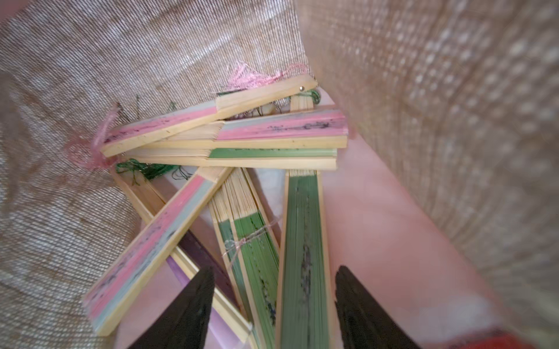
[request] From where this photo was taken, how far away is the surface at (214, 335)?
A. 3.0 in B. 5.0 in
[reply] B
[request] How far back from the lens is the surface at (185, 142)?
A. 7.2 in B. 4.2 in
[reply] A
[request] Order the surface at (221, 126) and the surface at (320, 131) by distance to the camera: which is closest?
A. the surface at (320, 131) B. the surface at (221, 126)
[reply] A
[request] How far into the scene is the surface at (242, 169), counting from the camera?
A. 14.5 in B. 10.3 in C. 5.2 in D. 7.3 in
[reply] D
